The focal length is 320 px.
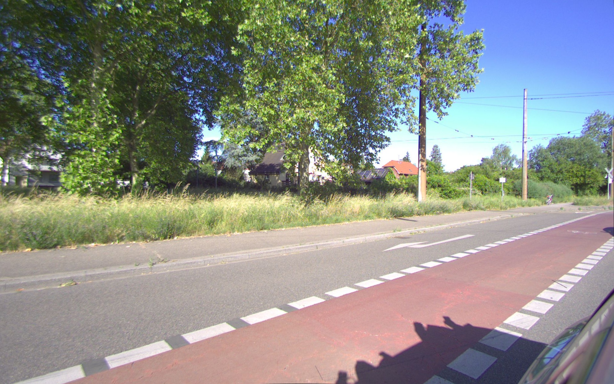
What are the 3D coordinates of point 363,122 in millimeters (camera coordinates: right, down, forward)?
(3424, -3562, 17848)

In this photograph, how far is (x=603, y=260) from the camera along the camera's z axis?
22.1 feet

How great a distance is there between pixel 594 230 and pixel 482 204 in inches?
354

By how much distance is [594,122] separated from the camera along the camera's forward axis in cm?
6097

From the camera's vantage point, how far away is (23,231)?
666cm

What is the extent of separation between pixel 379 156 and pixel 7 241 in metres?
14.9

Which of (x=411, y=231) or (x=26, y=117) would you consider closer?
(x=411, y=231)

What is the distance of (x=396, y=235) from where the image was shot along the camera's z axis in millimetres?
10523

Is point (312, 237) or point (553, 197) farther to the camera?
point (553, 197)

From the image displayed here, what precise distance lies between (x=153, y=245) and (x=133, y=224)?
1.31 m

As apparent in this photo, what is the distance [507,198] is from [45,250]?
3110cm

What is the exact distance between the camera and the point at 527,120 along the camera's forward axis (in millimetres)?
29259

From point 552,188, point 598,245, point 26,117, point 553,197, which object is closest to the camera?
point 598,245

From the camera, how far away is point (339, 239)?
8857 millimetres

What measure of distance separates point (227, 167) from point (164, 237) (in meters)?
45.8

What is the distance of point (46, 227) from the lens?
23.0 feet

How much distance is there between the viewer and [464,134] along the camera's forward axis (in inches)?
949

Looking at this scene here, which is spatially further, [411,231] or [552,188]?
[552,188]

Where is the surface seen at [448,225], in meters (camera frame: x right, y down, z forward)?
(5.99, 1.48, 13.04)

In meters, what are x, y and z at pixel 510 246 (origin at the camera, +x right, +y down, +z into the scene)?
(5.55, 1.49, 8.48)

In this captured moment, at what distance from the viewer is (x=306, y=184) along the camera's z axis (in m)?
16.7

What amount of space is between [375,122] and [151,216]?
12.9m

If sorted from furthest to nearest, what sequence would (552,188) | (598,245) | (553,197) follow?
(552,188) → (553,197) → (598,245)
